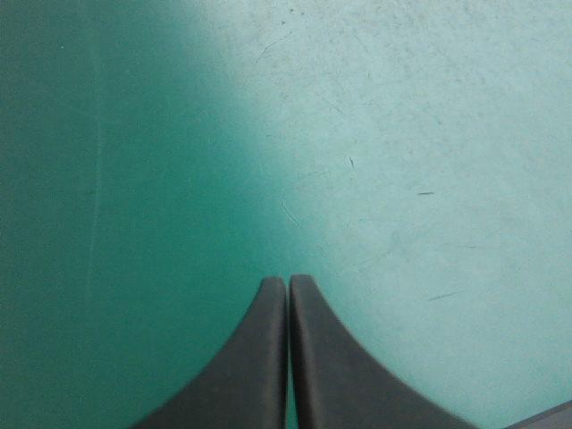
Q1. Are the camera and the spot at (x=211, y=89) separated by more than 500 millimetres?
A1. No.

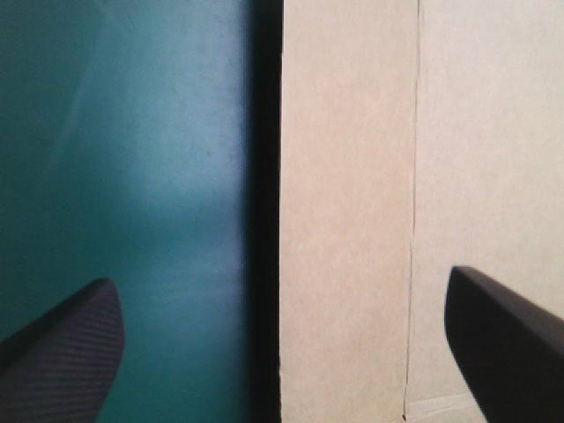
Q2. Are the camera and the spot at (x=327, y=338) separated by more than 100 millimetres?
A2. Yes.

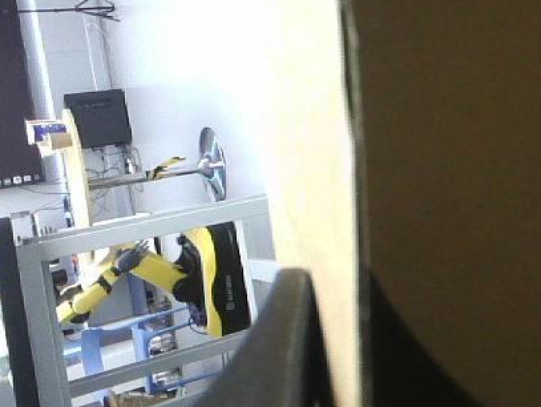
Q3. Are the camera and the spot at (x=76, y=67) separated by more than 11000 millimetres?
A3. No.

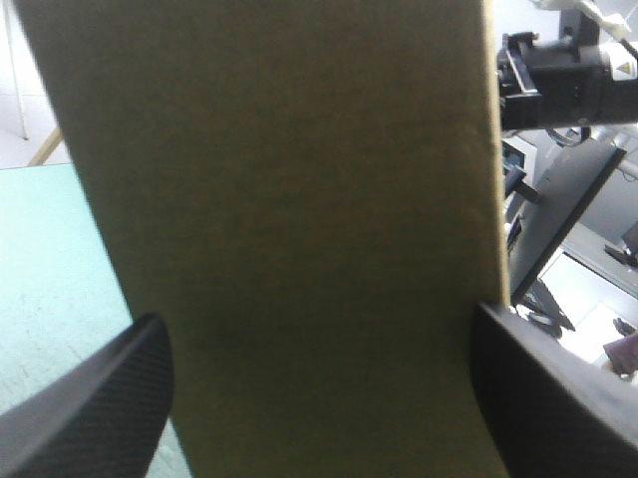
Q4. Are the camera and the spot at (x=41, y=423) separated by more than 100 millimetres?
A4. No.

